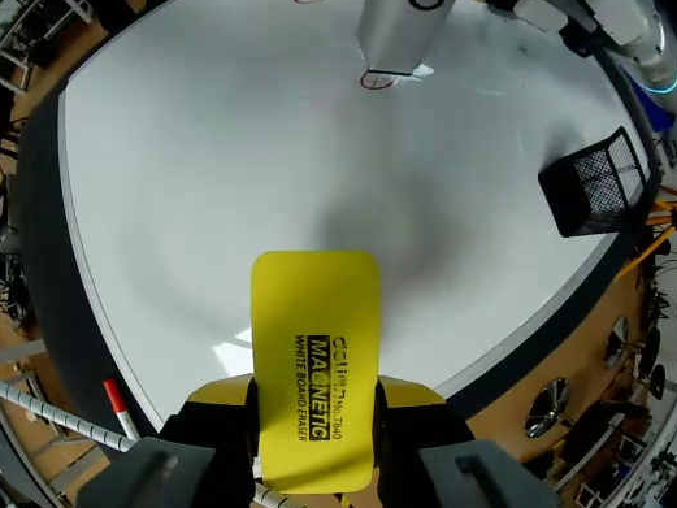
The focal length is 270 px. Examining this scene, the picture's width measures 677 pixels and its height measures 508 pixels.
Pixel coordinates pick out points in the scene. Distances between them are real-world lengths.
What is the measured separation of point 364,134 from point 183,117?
0.164 m

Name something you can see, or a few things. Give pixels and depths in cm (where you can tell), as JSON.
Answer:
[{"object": "red circle", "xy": [376, 81], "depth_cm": 20.9}, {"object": "black mesh basket", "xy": [590, 182]}, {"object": "yellow eraser", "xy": [315, 346], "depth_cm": 9.1}]

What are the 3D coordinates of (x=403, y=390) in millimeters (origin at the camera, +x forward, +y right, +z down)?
(87, 24, 48)

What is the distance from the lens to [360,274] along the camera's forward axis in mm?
98

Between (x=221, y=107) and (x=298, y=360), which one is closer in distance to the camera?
(x=298, y=360)

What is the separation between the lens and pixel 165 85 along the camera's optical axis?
0.656 feet

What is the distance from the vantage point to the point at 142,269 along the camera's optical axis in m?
0.194

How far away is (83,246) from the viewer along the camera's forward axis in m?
0.190

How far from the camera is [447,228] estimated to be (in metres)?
0.207

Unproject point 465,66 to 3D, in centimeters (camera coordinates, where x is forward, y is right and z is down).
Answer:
(21.5, 13.8, -19.5)

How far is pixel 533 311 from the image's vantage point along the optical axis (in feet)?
0.692

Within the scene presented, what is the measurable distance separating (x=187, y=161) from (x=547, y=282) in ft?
1.155

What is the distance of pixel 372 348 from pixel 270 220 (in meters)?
0.138

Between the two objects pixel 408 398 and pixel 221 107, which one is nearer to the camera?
pixel 408 398

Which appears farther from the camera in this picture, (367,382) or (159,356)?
(159,356)

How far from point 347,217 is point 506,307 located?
16.1cm

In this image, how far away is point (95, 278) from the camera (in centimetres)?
19.0

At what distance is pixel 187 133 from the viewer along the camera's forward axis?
20.0 centimetres
